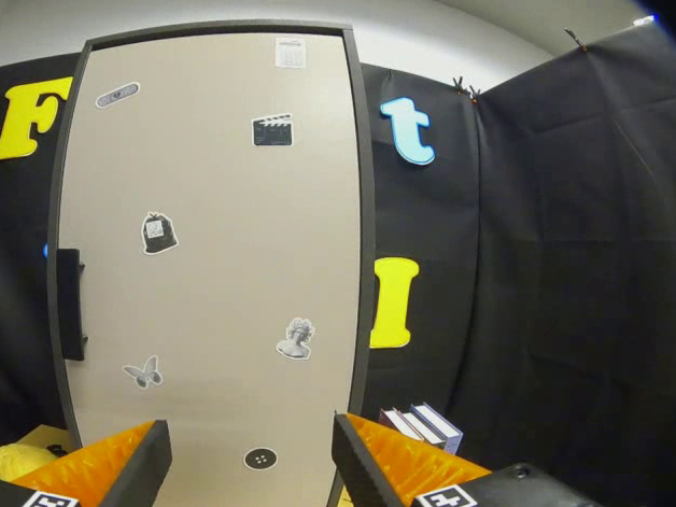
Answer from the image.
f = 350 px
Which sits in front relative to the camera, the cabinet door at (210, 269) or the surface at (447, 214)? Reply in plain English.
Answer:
The cabinet door at (210, 269) is closer to the camera.
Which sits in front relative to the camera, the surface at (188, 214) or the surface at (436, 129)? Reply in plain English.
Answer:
The surface at (188, 214) is closer to the camera.
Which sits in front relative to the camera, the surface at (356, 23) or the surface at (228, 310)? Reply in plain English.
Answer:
The surface at (228, 310) is closer to the camera.
